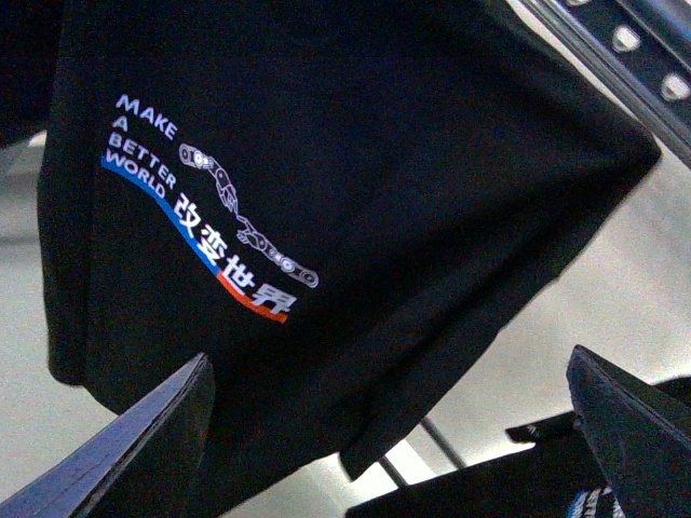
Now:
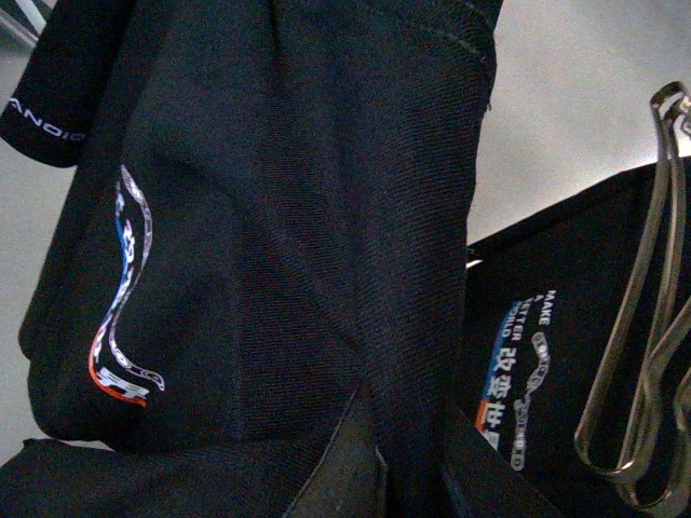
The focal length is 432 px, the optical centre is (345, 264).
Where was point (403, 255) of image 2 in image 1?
moved
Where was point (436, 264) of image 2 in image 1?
moved
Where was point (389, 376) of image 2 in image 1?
on the gripper
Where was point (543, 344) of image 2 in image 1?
out of view
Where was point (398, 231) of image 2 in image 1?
moved
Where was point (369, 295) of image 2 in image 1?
moved
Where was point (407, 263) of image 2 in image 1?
moved
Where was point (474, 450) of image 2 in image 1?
on the gripper
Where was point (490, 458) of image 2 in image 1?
on the gripper
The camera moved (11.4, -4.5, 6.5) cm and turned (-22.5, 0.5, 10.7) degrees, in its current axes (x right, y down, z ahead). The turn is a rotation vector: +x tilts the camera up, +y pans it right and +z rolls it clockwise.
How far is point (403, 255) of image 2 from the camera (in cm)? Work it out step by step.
In image 1: it moved, so can't triangulate
Estimated depth ~ 7.3 cm
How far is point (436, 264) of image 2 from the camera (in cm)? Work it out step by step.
In image 1: it moved, so can't triangulate
Estimated depth ~ 7.3 cm
